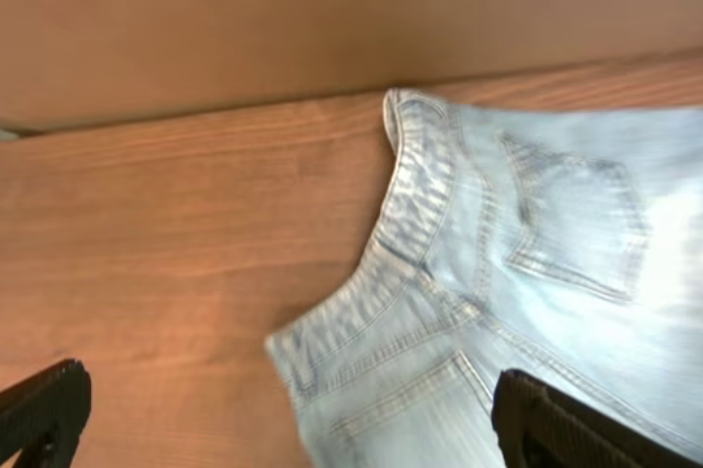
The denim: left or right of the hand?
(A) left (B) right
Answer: (B) right
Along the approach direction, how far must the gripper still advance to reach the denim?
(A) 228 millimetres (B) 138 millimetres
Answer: (A) 228 millimetres
